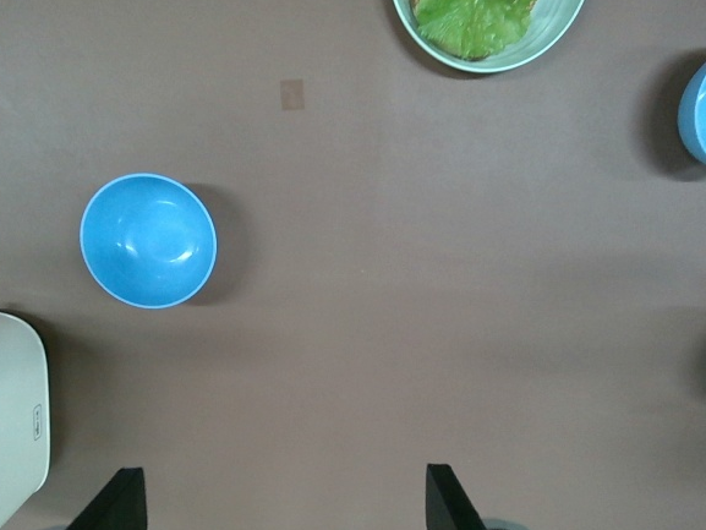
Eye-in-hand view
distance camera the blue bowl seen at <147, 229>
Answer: 508 millimeters
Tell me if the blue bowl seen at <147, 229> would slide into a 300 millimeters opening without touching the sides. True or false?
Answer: true
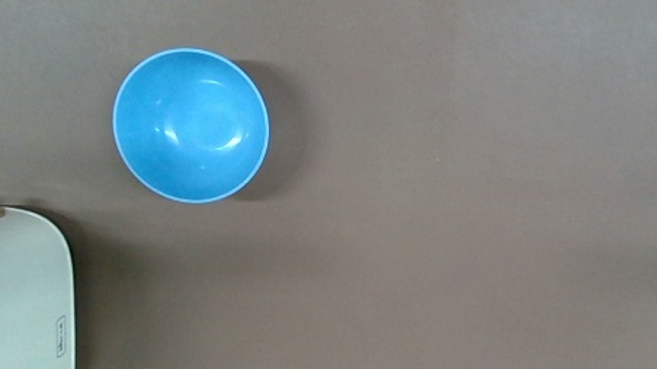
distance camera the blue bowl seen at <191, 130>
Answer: 530 millimeters
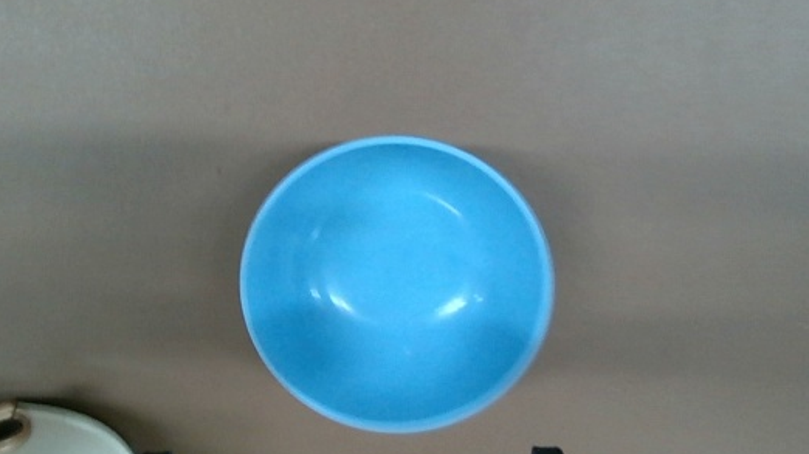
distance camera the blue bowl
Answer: 304 millimeters
